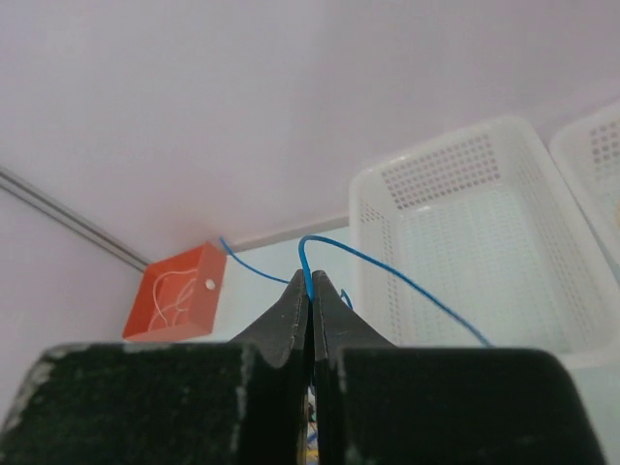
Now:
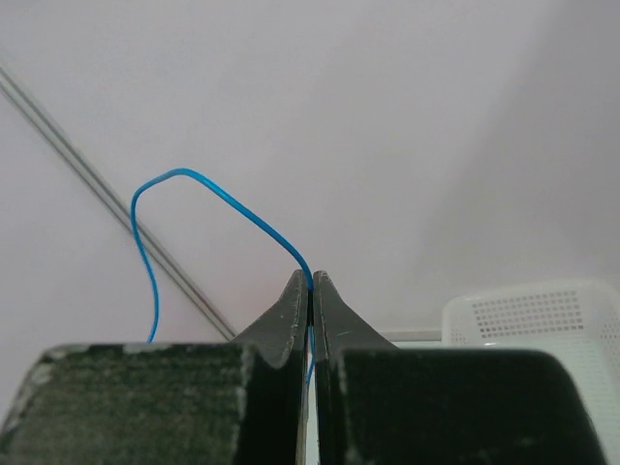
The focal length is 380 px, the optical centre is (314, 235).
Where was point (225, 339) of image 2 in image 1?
[139, 271]
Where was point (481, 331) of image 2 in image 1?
[396, 202]
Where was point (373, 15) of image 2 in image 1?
out of view
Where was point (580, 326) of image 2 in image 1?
[497, 175]
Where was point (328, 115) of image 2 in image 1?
out of view
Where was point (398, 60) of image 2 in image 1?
out of view
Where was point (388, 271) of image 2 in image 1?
[283, 153]
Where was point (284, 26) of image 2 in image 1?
out of view
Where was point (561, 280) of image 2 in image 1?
[472, 125]
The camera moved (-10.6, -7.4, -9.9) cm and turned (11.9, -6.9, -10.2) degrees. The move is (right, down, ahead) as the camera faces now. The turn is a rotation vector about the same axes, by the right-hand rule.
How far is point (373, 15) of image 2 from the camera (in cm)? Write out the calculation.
Same point in image 1: out of view, so can't triangulate
Depth ≈ 46.4 cm
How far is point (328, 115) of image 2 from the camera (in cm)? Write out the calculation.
Same point in image 1: out of view, so can't triangulate
Depth ≈ 56.7 cm
